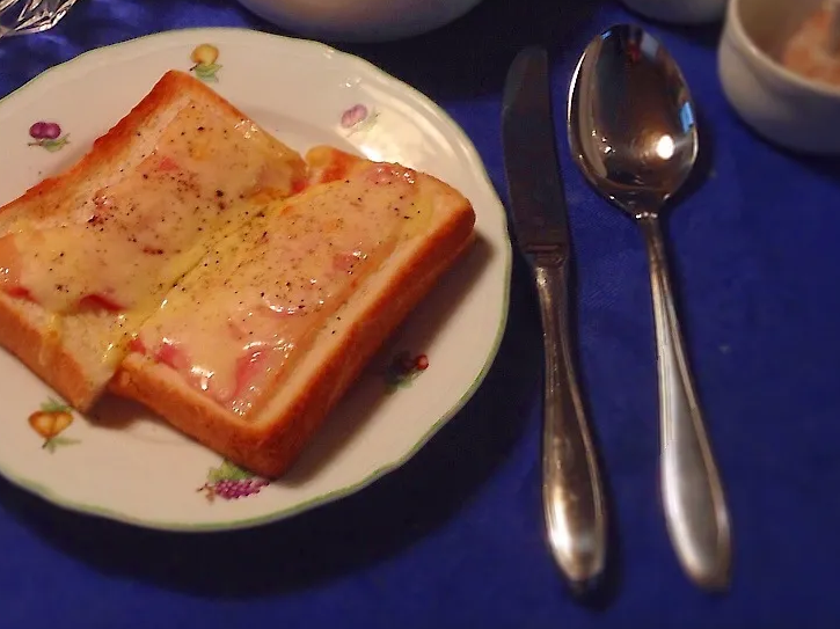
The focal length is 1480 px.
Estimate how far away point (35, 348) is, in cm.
46.1
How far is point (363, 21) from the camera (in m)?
0.536
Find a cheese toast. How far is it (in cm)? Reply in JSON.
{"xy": [210, 270], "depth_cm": 48.2}
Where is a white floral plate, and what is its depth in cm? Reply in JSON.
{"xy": [124, 431], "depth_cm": 45.8}
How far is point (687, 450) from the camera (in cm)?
45.3
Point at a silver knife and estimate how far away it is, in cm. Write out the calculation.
Location: (553, 298)
Endpoints: (520, 52), (585, 585)
Apparent size = √((585 - 520)² + (585 - 52)²) = 537 px
True size ≈ 17.4 cm
Distance = focal length · true size / apparent size = 1480 · 17.4 / 537 = 48.0 cm
